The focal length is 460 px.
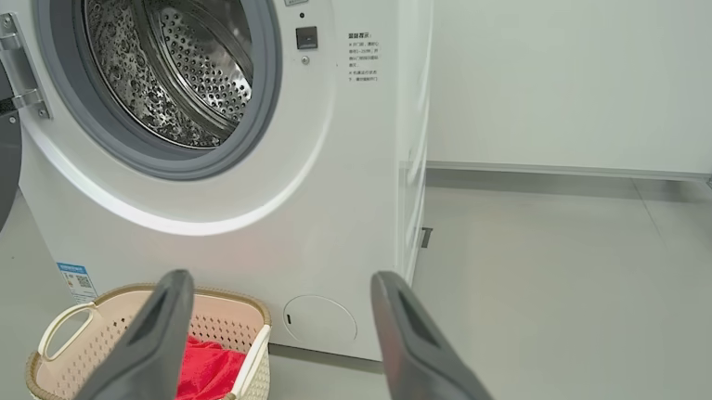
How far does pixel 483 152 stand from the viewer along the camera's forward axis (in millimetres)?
1161

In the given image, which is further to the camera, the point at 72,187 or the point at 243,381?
the point at 72,187

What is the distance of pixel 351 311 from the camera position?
0.627m

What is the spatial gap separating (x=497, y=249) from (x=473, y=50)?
0.417m

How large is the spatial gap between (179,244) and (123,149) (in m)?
0.152

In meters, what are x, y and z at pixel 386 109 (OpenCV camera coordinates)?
(0.026, -0.091, 0.495)

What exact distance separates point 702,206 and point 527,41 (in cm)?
52.7

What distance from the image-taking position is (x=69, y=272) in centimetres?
70.9

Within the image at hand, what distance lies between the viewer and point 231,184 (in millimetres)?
589

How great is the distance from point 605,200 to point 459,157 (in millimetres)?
338

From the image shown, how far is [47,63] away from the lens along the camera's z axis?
0.559 m

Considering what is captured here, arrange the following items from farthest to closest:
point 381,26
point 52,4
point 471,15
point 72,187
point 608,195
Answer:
point 608,195 > point 471,15 > point 72,187 > point 52,4 > point 381,26

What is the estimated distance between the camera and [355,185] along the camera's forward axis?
537 millimetres

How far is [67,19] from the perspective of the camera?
0.570 metres

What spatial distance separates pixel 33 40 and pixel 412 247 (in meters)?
0.627

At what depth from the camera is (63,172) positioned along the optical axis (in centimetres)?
61.2

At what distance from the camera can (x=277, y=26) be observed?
49.6 centimetres

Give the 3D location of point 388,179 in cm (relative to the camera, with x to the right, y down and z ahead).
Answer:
(3.2, -2.3, 53.0)

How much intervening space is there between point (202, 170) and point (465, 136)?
28.53 inches

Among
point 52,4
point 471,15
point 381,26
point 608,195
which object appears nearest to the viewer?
point 381,26

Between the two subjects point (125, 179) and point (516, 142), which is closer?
point (125, 179)

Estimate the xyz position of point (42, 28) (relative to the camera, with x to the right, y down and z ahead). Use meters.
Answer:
(-0.392, -0.221, 0.540)

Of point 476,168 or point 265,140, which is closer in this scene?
point 265,140
